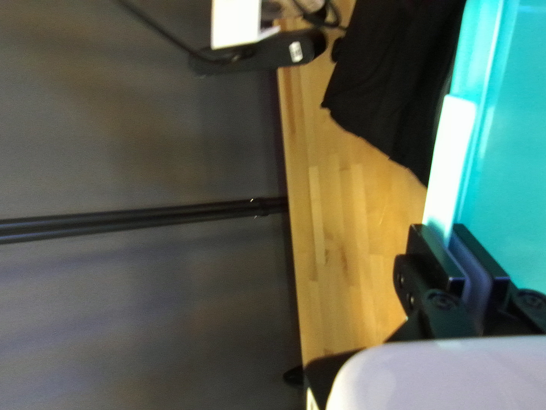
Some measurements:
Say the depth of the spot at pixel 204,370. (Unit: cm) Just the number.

88.1

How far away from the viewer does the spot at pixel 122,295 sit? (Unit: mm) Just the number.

787

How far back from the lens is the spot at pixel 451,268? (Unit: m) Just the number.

0.120

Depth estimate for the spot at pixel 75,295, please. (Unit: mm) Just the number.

740

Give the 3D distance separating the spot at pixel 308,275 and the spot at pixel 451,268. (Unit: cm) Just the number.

73.1

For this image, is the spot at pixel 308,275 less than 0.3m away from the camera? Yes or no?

No.

